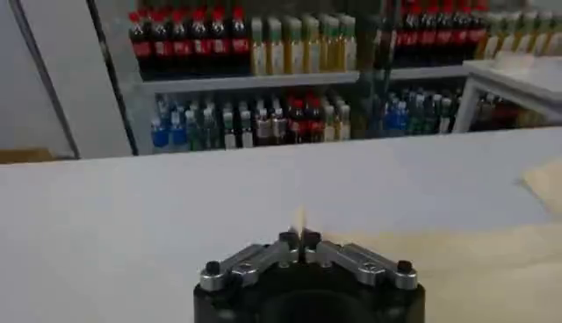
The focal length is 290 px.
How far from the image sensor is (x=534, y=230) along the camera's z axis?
0.30m

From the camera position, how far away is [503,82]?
88.9 centimetres

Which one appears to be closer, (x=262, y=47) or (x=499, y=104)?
(x=262, y=47)

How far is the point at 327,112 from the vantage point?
126.3cm

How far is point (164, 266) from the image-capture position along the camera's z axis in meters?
0.26

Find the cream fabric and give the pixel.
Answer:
(300, 221)

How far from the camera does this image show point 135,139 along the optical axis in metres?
1.10

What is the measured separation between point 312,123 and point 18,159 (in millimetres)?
1777

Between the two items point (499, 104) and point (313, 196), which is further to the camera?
point (499, 104)

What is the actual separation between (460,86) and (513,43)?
24.9 cm

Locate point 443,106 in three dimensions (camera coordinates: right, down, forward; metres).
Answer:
(0.734, -0.267, 1.305)

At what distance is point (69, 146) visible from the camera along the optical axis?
1.79m

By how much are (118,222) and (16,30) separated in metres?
1.82

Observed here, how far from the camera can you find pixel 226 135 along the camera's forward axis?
1.25 m

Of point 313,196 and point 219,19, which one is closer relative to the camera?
point 313,196

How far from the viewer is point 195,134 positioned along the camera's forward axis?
1215mm

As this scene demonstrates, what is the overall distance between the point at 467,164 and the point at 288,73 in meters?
0.89

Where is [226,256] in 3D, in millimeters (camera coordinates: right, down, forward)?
(-52, 86, 273)
